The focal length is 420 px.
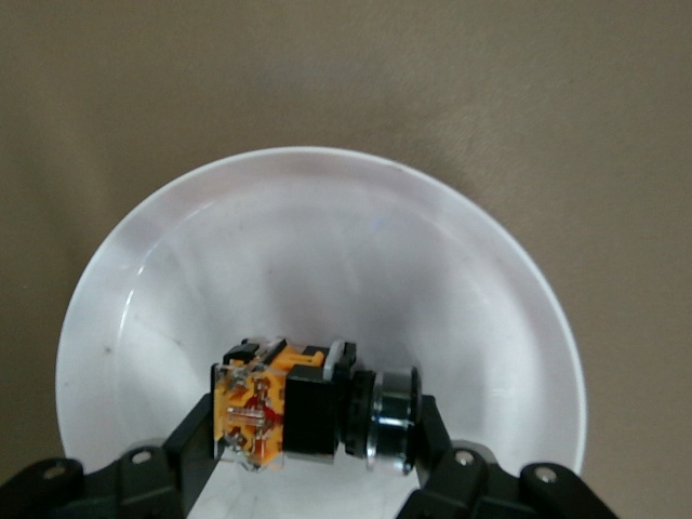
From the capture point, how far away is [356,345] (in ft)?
0.47

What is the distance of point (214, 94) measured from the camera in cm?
15.4

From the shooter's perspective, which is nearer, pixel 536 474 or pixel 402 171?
pixel 536 474

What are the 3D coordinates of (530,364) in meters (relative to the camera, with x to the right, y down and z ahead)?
(0.063, 0.036, 0.145)

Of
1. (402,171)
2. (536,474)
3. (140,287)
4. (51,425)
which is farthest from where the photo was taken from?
(51,425)

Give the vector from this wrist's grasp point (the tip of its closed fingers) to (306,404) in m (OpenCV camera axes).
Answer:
(-0.001, -0.021, -0.050)

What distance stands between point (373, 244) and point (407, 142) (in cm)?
3.9

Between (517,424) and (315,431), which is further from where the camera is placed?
(517,424)

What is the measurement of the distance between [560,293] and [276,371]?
0.10m

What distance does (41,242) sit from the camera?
0.17m

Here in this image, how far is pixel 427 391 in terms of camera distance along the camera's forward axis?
0.512ft

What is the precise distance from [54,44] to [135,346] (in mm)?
120

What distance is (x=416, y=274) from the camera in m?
0.15

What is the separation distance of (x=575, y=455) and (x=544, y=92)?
123mm

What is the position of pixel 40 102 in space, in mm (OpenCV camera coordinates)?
(-120, -62, 162)

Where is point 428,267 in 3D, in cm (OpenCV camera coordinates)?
(2.8, 0.2, 14.9)

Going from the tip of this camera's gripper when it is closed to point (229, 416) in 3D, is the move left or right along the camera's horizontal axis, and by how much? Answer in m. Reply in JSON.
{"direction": "left", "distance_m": 0.023}

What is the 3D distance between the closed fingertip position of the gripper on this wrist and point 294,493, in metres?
0.04

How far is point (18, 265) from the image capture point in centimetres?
17.2

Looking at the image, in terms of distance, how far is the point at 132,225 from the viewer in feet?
0.49

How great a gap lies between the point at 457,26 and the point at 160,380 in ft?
0.56

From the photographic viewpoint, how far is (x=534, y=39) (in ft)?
0.46

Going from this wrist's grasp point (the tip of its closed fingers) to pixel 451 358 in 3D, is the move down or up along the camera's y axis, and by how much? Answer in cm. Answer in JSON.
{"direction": "up", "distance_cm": 2.4}

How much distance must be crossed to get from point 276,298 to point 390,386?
60 millimetres

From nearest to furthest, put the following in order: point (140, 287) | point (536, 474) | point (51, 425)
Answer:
point (536, 474), point (140, 287), point (51, 425)

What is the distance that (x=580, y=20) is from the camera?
13.9 centimetres

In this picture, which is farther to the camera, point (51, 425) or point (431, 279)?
point (51, 425)
